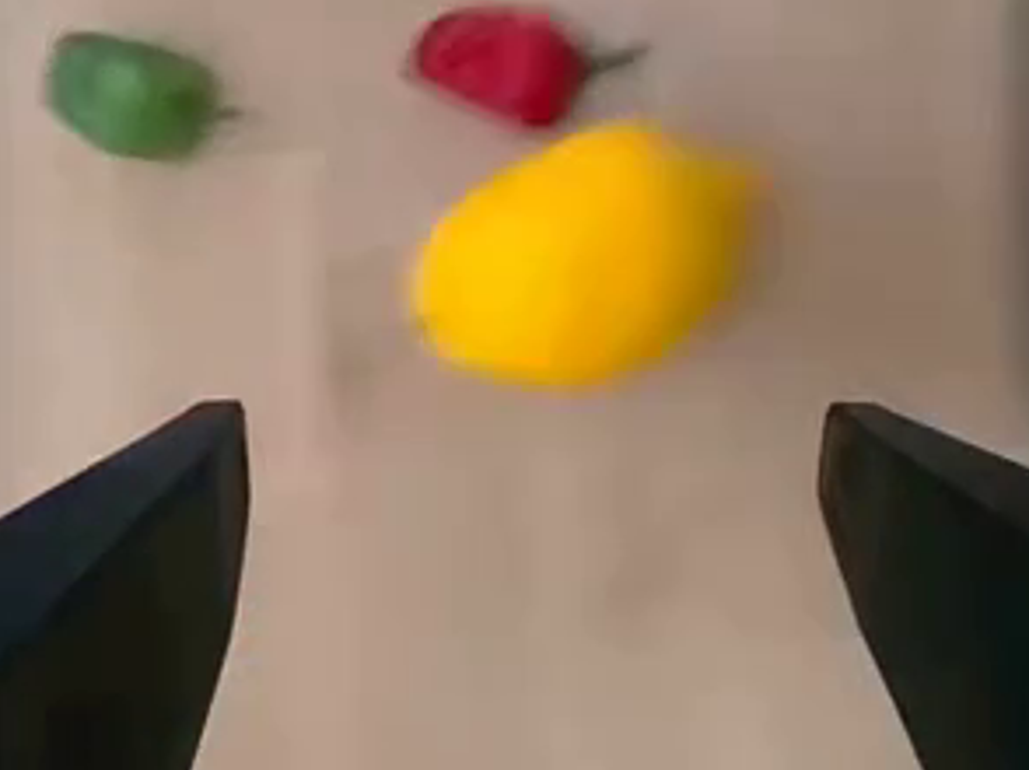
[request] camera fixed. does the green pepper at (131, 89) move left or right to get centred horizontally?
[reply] Right
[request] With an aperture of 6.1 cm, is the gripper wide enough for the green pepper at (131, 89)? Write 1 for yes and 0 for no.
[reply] 1
